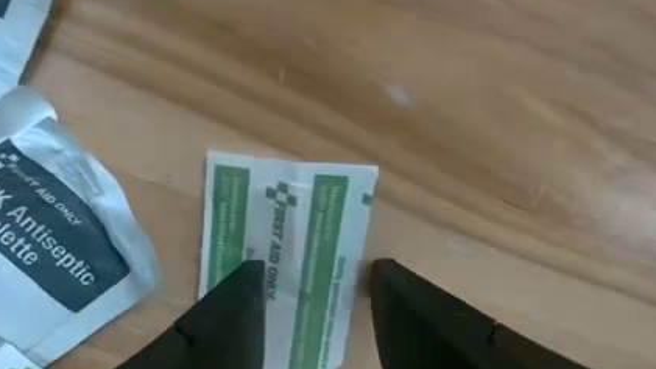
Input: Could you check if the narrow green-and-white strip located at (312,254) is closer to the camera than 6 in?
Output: yes
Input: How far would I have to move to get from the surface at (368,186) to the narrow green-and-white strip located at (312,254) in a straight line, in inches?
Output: 0.7 in
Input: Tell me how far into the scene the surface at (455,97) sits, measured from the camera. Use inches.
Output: 3.8 in
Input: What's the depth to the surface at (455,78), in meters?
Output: 0.095 m
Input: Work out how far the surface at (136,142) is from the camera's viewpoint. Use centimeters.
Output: 9.2 cm
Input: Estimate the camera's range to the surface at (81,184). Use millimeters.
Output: 93 mm
